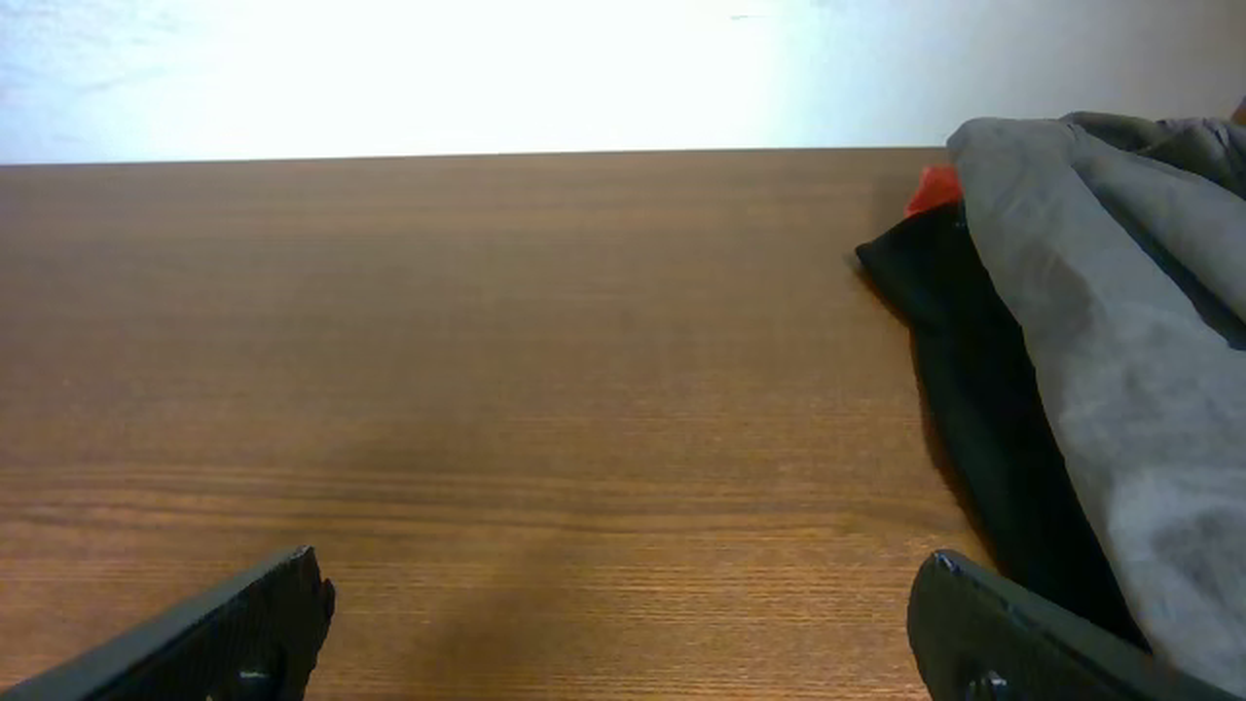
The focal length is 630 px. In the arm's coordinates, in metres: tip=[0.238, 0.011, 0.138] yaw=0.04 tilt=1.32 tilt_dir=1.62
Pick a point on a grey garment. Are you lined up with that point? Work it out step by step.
Grey garment: at (1110, 256)
Spot straight below the gripper: below the image
Error right in the image ≈ 0.223 m
Error up in the image ≈ 0.199 m
Image right, in the arm's axes = (cos(yaw), sin(yaw)) = (cos(0.04), sin(0.04)) = (0.999, 0.040)
Image up, in the arm's axes = (-sin(yaw), cos(yaw)) = (-0.040, 0.999)
Move = error right × image right + error up × image up = 0.223 × (0.999, 0.040) + 0.199 × (-0.040, 0.999) = (0.215, 0.208) m
Target = tip + move = (0.238, 0.011) + (0.215, 0.208) = (0.453, 0.219) m
Distance to move = √(0.215² + 0.208²) = 0.299 m
Lined up (within 0.02 m)? 0.299 ≥ 0.02, so no
